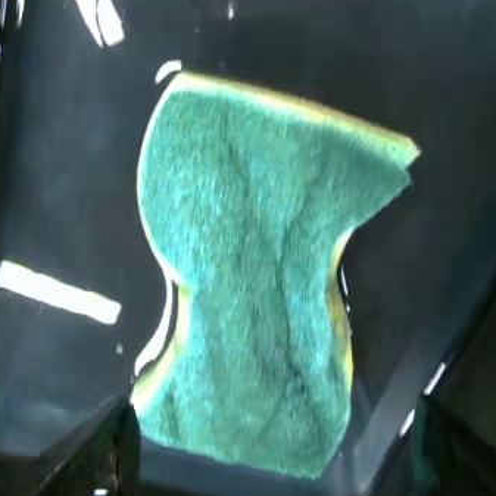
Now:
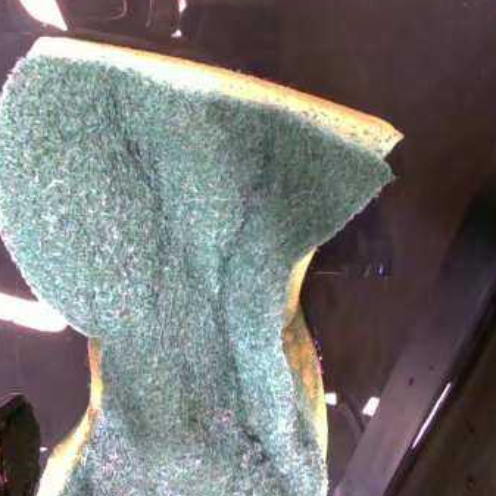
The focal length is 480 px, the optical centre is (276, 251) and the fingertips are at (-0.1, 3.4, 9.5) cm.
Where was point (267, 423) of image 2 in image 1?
[308, 358]
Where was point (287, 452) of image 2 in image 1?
[322, 382]
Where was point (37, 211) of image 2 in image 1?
[168, 192]
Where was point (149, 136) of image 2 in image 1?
[245, 146]
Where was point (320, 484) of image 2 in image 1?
[344, 412]
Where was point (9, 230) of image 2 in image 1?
[147, 203]
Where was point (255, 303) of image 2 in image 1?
[307, 265]
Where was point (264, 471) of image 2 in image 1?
[302, 400]
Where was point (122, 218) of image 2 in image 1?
[223, 200]
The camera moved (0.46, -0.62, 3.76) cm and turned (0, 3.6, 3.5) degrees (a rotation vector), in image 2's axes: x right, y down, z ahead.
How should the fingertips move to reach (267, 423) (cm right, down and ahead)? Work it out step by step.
Same point in image 1: (308, 358)
Lens distortion: small
Corrected for the turn = (308, 358) rotated by (0, -3.6, -3.5) degrees = (284, 356)
Shift in y = 356 − 423 = -67 px
Pixels from centre = 356 − 251 = 105 px
Depth = (focal length × move down − pixels from centre × move ahead) / shift = (480 × (-0.62) − 105 × 3.76) / (-67) = (-297.6 − 394.8) / (-67) = -692.4 / (-67) = 10.3 cm
Right of the camera = (x − centre x) × depth / focal length = (267 − 276) × 10.3 / 480 = -0.2 cm
Down from the camera = (y − centre y) × depth / focal length = (423 − 251) × 10.3 / 480 = 3.7 cm
From the fingertips = (right, down, depth) − fingertips = (-0.2, 3.7, 10.3) − (-0.1, 3.4, 9.5) = (-0.1, 0.3, 0.8) cm
Is that point where the fingertips would close? maybe
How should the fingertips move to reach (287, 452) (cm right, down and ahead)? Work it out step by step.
Same point in image 1: (322, 382)
Lens distortion: small
Corrected for the turn = (322, 382) rotated by (0, -3.6, -3.5) degrees = (300, 379)
Shift in y = 379 − 452 = -73 px
Pixels from centre = 379 − 251 = 128 px
Depth = (focal length × move down − pixels from centre × move ahead) / shift = (480 × (-0.62) − 128 × 3.76) / (-73) = (-297.6 − 481.28) / (-73) = -778.88 / (-73) = 10.7 cm
Right of the camera = (x − centre x) × depth / focal length = (287 − 276) × 10.7 / 480 = 0.2 cm
Down from the camera = (y − centre y) × depth / focal length = (452 − 251) × 10.7 / 480 = 4.5 cm
From the fingertips = (right, down, depth) − fingertips = (0.2, 4.5, 10.7) − (-0.1, 3.4, 9.5) = (0.3, 1.1, 1.2) cm
Is that point where the fingertips would close? maybe
